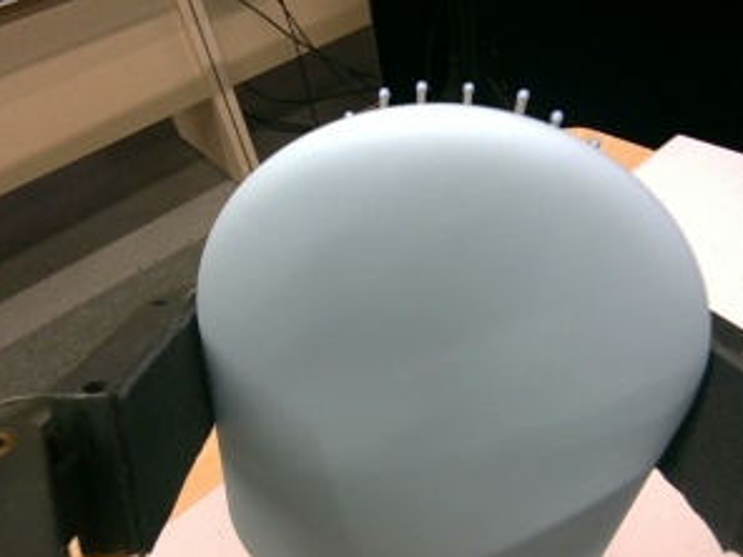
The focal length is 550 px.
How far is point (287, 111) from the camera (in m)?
2.065
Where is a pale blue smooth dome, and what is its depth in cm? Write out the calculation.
Position in the image: (453, 342)
Endpoints: (202, 339), (709, 339)
Size in the image = 709 - 202 = 507 px
Real size ~ 7.4 cm
Depth = focal length * real size / size in the image = 550 * 7.4 / 507 = 8.0 cm
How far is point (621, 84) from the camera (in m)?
1.058
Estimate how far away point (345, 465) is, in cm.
8.1
